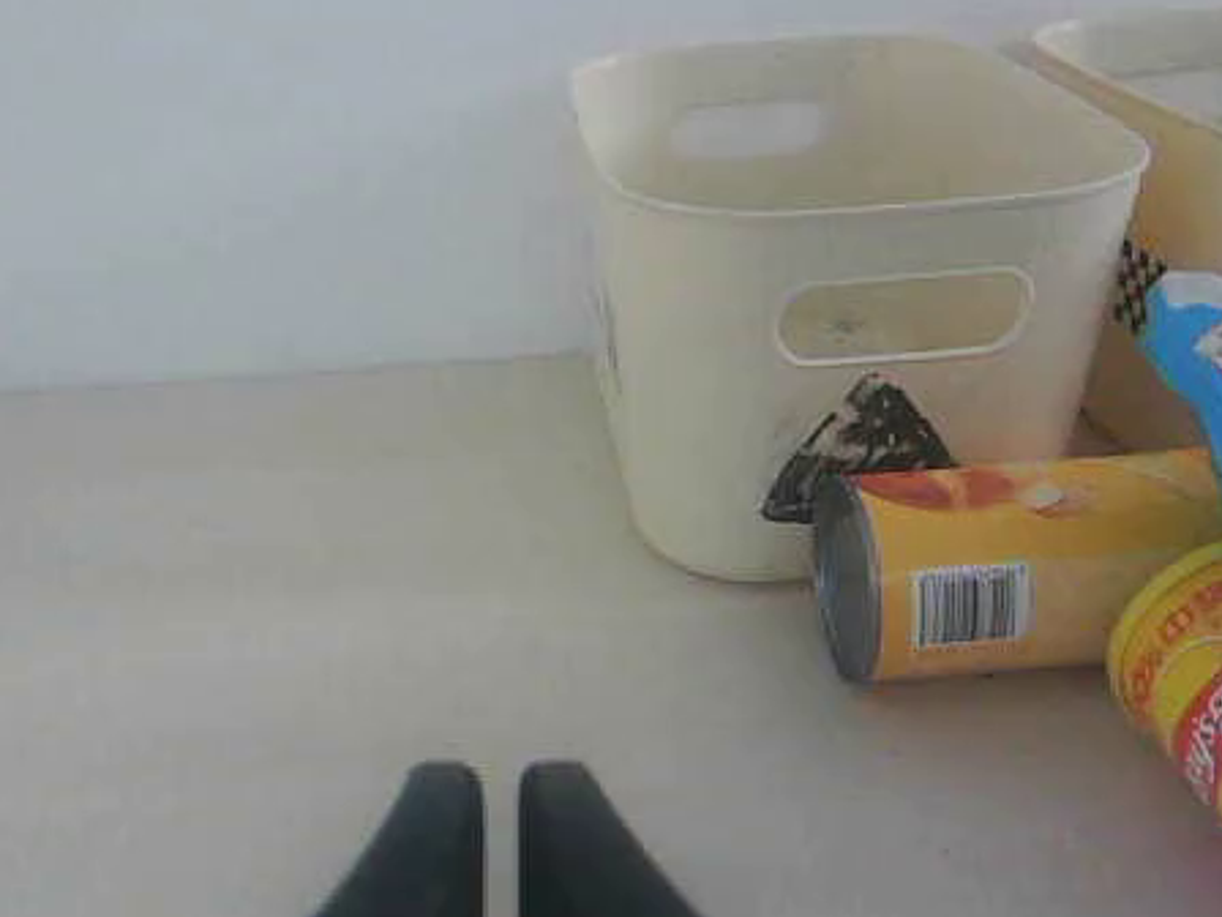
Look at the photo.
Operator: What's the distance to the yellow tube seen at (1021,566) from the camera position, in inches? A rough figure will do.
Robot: Somewhere near 16 inches.
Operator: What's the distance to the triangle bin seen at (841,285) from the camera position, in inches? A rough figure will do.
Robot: Somewhere near 17 inches.
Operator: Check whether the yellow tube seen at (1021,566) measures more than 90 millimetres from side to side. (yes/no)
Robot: No.
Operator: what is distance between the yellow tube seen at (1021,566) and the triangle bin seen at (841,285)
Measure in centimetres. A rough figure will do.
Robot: 10 centimetres or so.
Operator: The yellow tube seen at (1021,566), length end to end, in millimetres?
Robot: About 114 millimetres, I think.
